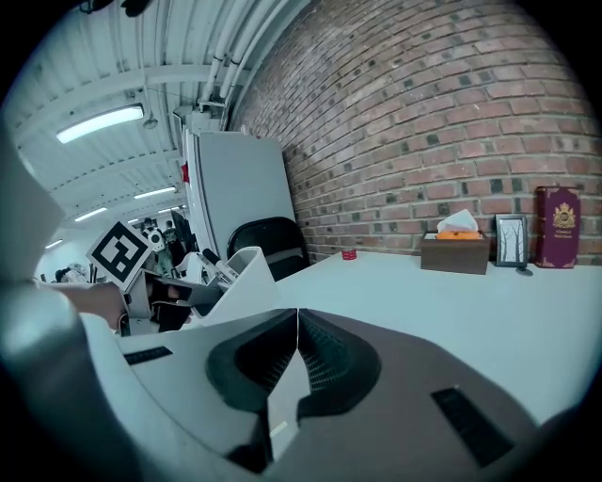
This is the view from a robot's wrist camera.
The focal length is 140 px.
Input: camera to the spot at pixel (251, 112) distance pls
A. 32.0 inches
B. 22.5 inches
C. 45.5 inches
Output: C.
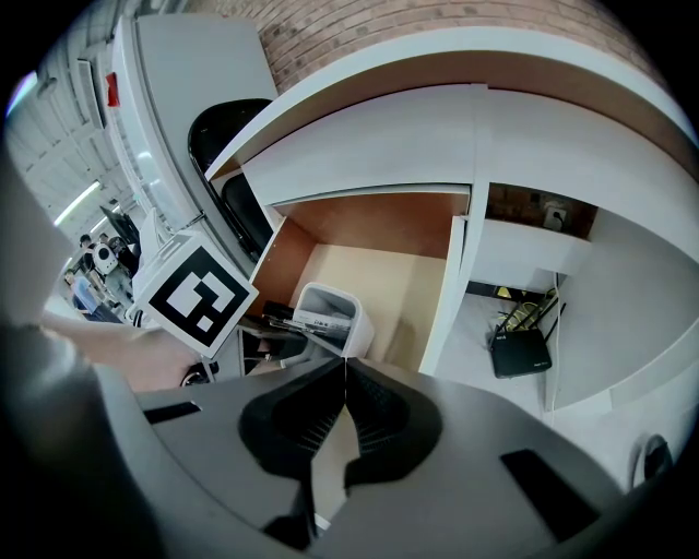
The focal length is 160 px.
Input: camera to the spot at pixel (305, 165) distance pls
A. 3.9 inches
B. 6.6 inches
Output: B.
